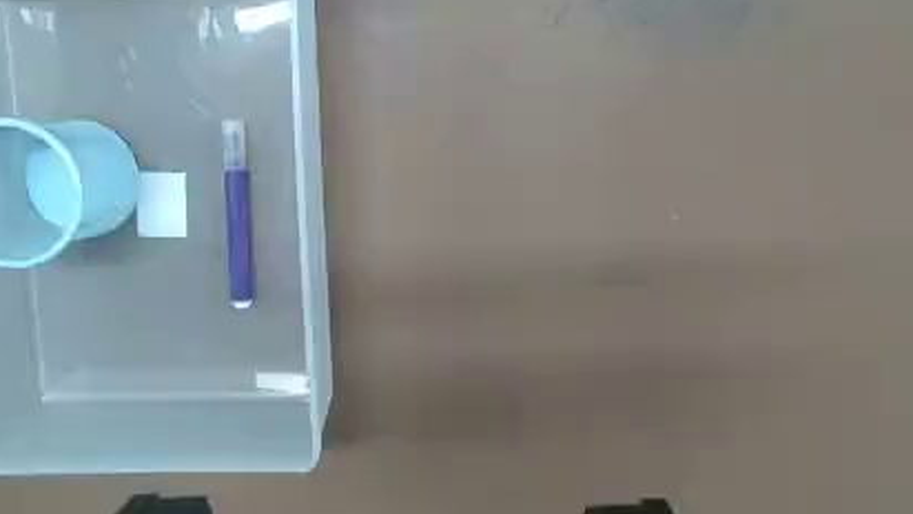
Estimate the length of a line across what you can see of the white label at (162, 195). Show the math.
Real span: about 4.4 cm
Opposite edges: (162, 173), (162, 235)
Apparent span = 235 - 173 = 62 px
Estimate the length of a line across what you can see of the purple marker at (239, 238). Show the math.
Real span: about 13.3 cm
Opposite edges: (234, 120), (242, 308)
Apparent span = sqrt((242 - 234)^2 + (308 - 120)^2) = 188 px
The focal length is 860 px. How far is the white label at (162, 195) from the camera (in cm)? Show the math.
Distance = focal length * real span / apparent span = 860 * 4.4 / 62 = 61.0 cm
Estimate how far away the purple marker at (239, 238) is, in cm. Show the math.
Distance = focal length * real span / apparent span = 860 * 13.3 / 188 = 60.8 cm
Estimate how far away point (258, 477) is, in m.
0.640
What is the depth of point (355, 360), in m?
0.625
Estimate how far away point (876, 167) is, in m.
0.594
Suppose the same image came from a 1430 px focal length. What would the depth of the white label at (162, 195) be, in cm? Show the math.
Distance = focal length * real span / apparent span = 1430 * 4.4 / 62 = 101.5 cm
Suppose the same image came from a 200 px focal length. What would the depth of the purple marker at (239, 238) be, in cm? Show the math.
Distance = focal length * real span / apparent span = 200 * 13.3 / 188 = 14.1 cm
